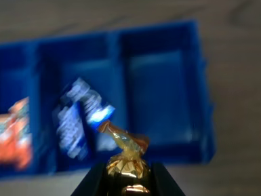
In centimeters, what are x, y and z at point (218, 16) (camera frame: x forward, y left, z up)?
(34.5, -13.9, 12.9)

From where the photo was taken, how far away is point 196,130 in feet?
0.972

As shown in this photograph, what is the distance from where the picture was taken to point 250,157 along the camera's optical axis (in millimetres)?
307

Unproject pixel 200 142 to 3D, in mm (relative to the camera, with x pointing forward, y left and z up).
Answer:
(271, -86, -55)

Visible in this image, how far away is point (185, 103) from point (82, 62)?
0.166 m

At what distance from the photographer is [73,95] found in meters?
0.312

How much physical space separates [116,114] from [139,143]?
15.9 centimetres

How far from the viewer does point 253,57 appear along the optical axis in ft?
1.084

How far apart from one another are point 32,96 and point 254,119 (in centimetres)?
29.9

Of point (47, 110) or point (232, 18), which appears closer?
point (47, 110)

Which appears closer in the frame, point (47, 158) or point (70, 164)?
point (47, 158)

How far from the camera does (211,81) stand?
1.078 feet

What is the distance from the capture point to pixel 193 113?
0.296 metres

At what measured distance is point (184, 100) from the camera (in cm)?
32.4

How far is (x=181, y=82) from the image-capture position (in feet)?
1.076

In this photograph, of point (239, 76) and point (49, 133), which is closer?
point (49, 133)

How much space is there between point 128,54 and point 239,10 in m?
0.190
